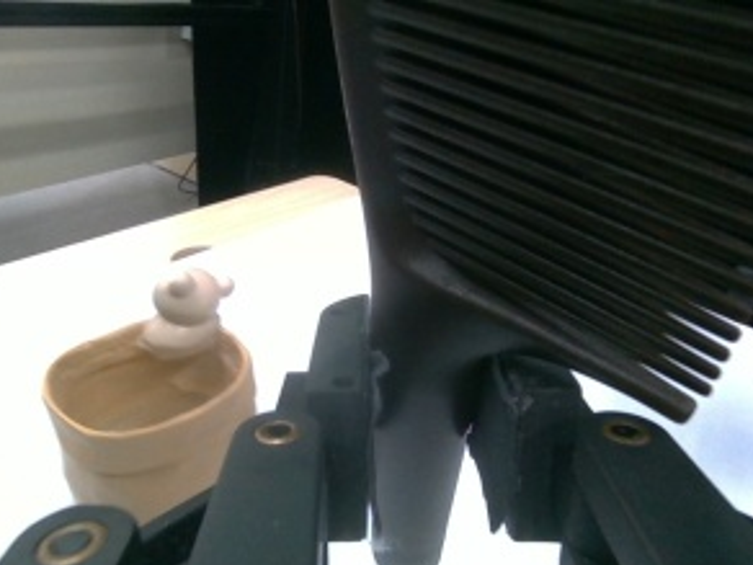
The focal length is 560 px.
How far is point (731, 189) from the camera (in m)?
0.06
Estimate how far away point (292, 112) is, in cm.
139.1
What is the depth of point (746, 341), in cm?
44.7
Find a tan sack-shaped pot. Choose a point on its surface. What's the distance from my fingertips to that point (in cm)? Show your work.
Where the fingertips would meet: pixel (414, 346), depth ~ 11.4 cm
Tan sack-shaped pot: pixel (148, 411), depth ~ 25.4 cm
Ahead = object depth - fingertip depth = 25.4 - 11.4 = 14.0 cm
Right of the fingertips ~ -10.9 cm
Down from the fingertips ~ 3.9 cm
Straight-line distance = sqrt(ahead**2 + right**2 + down**2) = sqrt(14.0**2 + (-10.9)**2 + 3.9**2) = 18.2 cm
